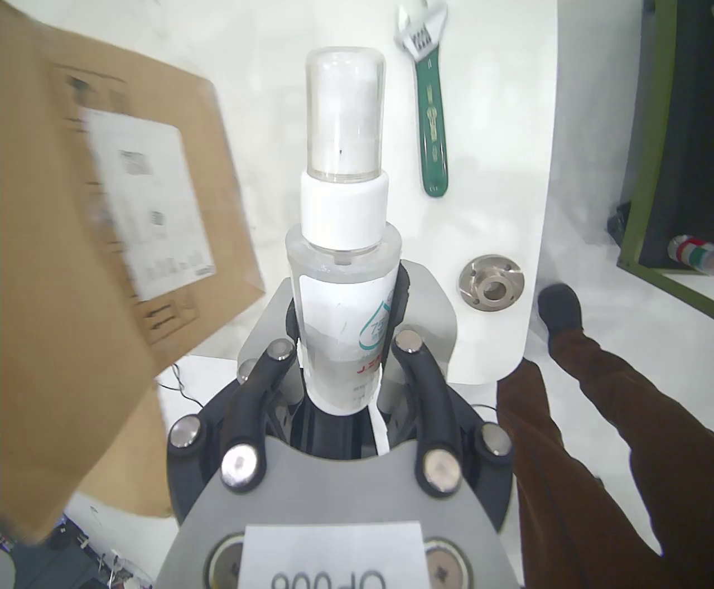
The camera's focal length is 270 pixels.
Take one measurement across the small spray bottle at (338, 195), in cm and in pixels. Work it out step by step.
Actual size: about 13.7 cm
Edges: (324, 48), (359, 410)
Size in the image = sqrt((359 - 324)^2 + (410 - 48)^2) = 364 px
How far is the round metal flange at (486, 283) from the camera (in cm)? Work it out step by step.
Actual size: about 5.7 cm
Edges: (459, 283), (524, 283)
Size in the image = 524 - 459 = 65 px
Distance from the camera = focal length * actual size / size in the image = 270 * 5.7 / 65 = 23.7 cm
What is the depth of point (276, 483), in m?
0.056
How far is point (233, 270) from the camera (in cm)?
28.1
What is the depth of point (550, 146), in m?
0.199
